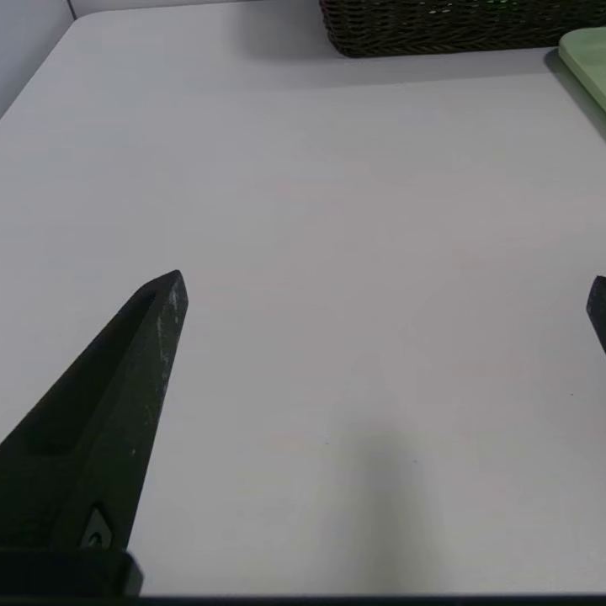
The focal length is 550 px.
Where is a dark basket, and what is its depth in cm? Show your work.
Location: (375, 28)
Edge pixels: (326, 28), (576, 28)
Size in the image = 576 - 326 = 250 px
Actual size ≈ 20.0 cm
Depth = focal length * actual size / size in the image = 550 * 20.0 / 250 = 44.0 cm
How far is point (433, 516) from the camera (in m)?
0.18
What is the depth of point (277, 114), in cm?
38.0
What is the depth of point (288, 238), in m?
0.29
